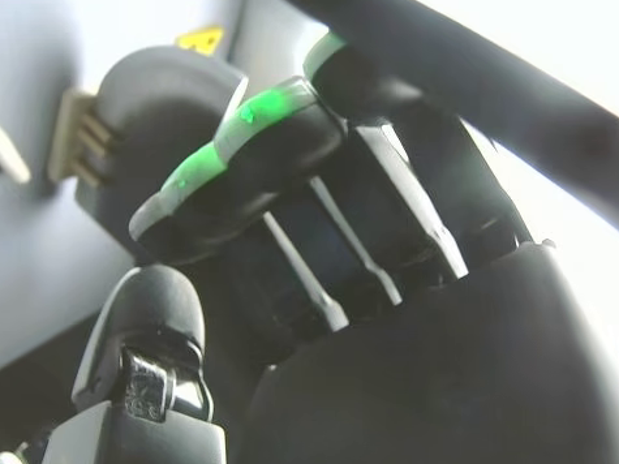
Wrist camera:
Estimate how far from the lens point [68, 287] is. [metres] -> 0.624 m
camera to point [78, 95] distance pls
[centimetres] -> 36.7 cm
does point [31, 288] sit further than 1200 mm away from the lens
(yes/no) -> no
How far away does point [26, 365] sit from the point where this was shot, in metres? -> 0.706 m
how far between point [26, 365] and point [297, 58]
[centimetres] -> 65.3 cm
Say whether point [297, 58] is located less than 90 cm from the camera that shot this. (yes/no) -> yes
